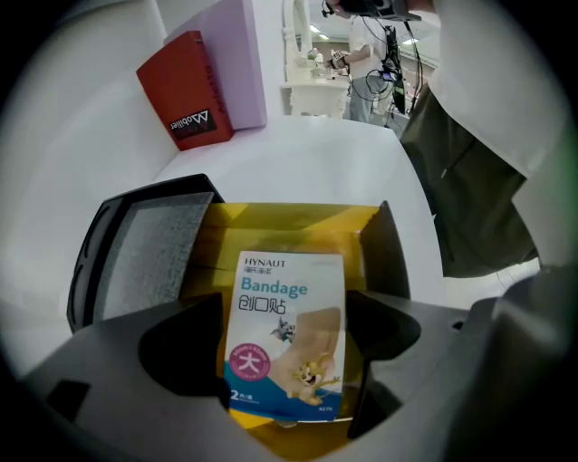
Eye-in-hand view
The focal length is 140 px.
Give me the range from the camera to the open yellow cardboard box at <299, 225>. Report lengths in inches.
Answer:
5.3 in
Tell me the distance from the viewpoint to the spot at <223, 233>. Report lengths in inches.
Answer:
5.5 in
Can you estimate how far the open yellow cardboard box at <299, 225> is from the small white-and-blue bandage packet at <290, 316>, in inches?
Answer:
3.2 in
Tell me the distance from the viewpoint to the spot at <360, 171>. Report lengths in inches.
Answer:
7.7 in
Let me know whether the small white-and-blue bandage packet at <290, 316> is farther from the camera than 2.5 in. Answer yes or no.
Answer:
yes
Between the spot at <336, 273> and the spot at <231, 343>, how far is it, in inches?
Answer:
3.9 in
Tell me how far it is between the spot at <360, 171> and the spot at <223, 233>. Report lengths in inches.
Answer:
8.6 in
